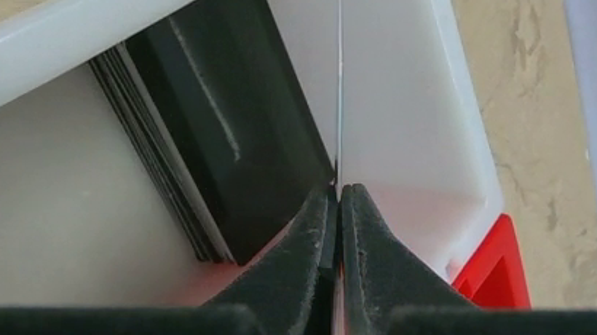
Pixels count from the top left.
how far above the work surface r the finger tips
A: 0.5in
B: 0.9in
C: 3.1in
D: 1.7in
C: 3.1in
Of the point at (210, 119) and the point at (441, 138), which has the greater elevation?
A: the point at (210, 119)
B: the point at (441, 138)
B: the point at (441, 138)
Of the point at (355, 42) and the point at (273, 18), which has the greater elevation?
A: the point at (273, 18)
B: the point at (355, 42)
B: the point at (355, 42)
